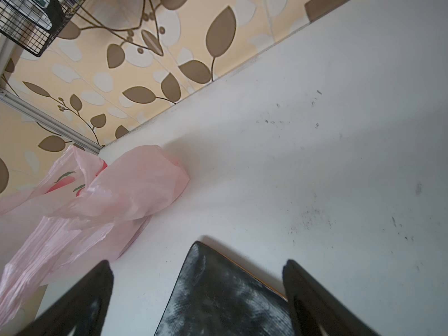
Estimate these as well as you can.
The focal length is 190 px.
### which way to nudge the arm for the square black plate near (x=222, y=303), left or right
right

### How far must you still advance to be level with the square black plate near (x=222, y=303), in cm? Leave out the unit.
9.3

